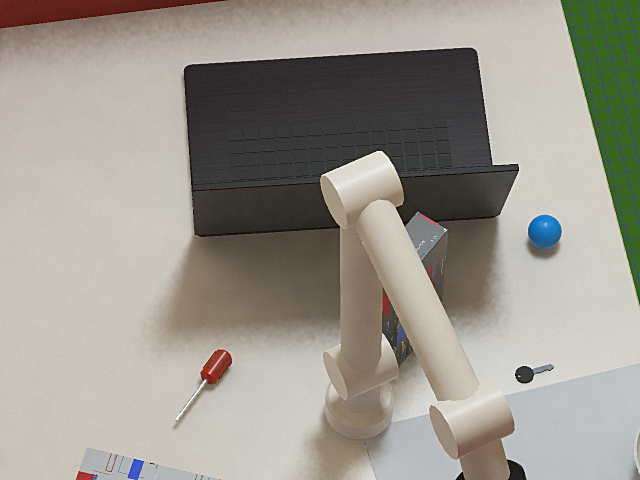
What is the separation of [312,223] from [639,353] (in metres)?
0.408

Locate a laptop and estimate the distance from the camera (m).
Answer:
(335,131), 3.299 m

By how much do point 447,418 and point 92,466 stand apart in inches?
21.83

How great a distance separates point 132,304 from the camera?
318.3 centimetres

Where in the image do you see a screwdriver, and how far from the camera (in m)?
(210,374), 3.109 m

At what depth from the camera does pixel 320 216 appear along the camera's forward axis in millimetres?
3177

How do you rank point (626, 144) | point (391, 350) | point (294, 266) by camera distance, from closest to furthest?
point (391, 350) → point (294, 266) → point (626, 144)

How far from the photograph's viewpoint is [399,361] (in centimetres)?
312.7

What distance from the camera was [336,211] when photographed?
107.81 inches

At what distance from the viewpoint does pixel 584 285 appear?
126.02 inches

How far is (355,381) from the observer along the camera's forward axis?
117.64 inches

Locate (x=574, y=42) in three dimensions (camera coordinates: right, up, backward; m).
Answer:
(0.417, 0.324, -4.507)

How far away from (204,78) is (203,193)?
1.147 feet

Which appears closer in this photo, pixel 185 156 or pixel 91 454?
pixel 91 454

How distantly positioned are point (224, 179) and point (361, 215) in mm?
566

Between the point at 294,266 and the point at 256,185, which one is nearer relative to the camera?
the point at 256,185

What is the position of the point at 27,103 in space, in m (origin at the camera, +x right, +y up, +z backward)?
(-0.355, 0.166, -3.333)

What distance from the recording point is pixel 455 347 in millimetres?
2699

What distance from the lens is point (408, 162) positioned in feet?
10.746
